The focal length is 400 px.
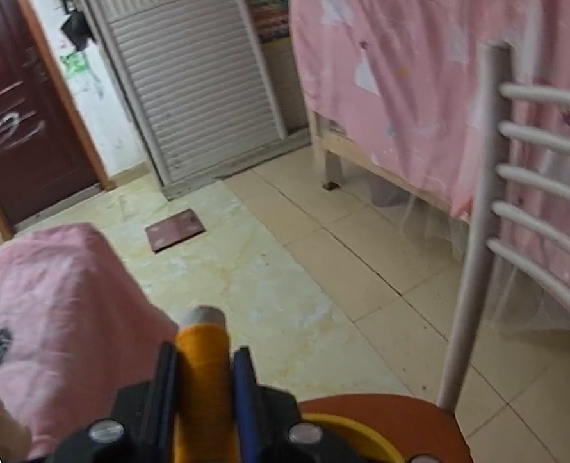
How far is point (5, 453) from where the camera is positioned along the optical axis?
95mm

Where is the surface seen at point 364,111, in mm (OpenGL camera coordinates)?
(291, 418, -1328)

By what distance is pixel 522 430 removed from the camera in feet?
2.457

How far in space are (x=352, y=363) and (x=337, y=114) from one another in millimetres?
940

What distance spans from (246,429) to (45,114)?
2709 millimetres

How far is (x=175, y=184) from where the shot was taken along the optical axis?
6.874 feet

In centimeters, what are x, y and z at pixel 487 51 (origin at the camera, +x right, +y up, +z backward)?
(17.2, 14.6, -26.8)

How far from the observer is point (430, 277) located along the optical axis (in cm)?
124.8

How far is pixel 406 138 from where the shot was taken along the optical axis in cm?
120.2

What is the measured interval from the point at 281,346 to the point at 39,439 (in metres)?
1.018

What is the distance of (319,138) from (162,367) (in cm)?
167.1

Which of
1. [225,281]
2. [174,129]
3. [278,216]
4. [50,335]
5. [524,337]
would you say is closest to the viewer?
[50,335]

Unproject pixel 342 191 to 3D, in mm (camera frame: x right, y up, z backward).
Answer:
(270, 186, -1809)

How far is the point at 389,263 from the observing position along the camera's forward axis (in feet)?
4.409

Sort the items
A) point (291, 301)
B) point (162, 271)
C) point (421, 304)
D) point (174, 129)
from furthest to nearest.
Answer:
point (174, 129) > point (162, 271) > point (291, 301) > point (421, 304)

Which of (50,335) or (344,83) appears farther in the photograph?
(344,83)

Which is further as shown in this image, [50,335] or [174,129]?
[174,129]

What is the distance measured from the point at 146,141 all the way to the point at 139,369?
5.924 ft

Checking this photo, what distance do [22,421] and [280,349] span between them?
39.50 inches

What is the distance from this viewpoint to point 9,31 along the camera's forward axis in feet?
5.986

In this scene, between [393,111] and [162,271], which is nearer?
[393,111]

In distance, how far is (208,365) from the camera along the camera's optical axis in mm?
106

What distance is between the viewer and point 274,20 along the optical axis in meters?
1.980
